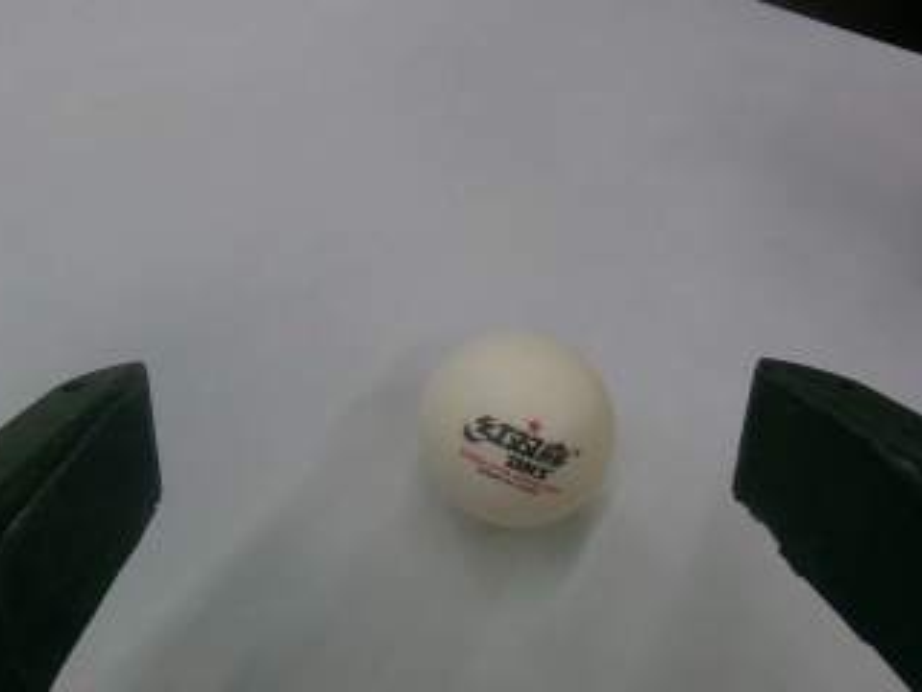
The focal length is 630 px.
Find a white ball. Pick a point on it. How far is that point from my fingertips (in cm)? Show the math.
Where the fingertips would meet: at (436, 387), depth ≈ 11.4 cm
White ball: at (517, 407), depth ≈ 11.2 cm
Ahead = object depth - fingertip depth = 11.2 - 11.4 = -0.2 cm
Right of the fingertips ≈ 1.4 cm
Down from the fingertips ≈ 0.4 cm
Straight-line distance = sqrt(ahead^2 + right^2 + down^2) = sqrt((-0.2)^2 + 1.4^2 + 0.4^2) = 1.5 cm
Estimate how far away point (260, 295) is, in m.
0.18
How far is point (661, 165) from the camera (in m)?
0.24
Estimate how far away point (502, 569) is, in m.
0.13
